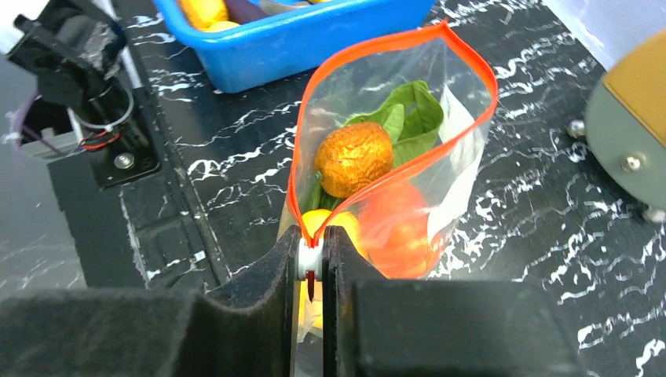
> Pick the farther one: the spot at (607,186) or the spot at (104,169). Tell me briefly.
That would be the spot at (607,186).
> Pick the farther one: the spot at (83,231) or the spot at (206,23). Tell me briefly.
That would be the spot at (206,23).
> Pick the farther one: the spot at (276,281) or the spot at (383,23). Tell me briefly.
That would be the spot at (383,23).
